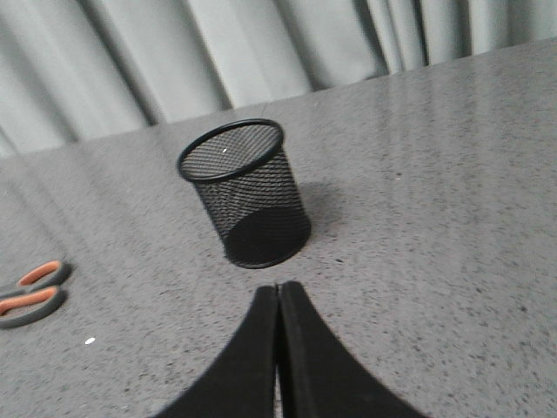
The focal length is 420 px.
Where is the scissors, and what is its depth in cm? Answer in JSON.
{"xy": [30, 292], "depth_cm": 40.9}
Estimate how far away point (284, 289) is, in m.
0.108
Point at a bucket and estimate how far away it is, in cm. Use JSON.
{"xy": [245, 198], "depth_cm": 32.0}
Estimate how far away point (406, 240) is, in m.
0.333
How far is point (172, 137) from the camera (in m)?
0.651
